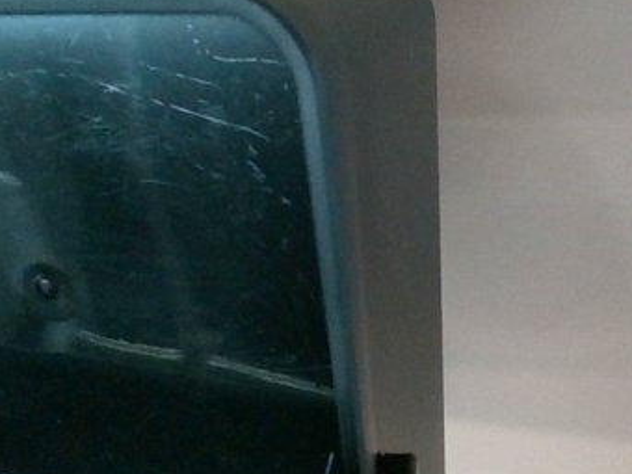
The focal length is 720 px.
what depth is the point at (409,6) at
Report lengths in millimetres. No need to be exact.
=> About 189 millimetres
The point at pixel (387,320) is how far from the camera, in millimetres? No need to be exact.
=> About 148 millimetres
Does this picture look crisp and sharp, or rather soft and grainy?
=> Soft and grainy
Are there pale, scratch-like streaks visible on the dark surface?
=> Yes, there are several pale streaks on it.
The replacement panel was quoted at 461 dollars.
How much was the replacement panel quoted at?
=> 461 dollars
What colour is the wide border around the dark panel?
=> Grey
